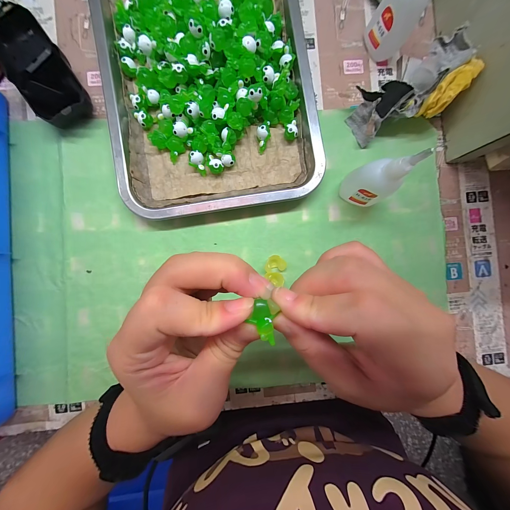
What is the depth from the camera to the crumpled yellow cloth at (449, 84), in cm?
21.2
